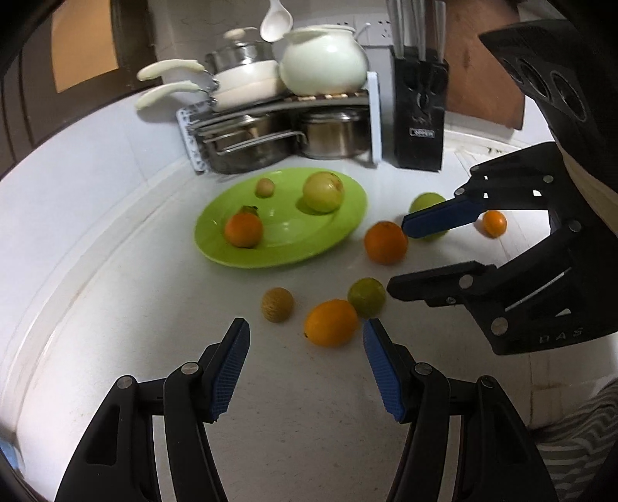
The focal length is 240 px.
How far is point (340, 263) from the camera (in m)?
0.23
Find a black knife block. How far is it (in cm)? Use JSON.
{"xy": [419, 116], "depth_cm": 30.1}
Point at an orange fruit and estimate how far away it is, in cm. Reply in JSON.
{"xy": [331, 322], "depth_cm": 15.4}
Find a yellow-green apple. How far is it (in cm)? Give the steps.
Position in the image: (322, 192)
Endpoints: (323, 170), (323, 214)
Apparent span = 214 - 170 = 44 px
Real span: about 5.1 cm
Depth = focal length * real span / apparent span = 240 * 5.1 / 44 = 27.8 cm
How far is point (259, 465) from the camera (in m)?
0.11
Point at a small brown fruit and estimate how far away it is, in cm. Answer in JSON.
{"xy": [264, 187], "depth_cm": 32.5}
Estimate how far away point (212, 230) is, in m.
0.28
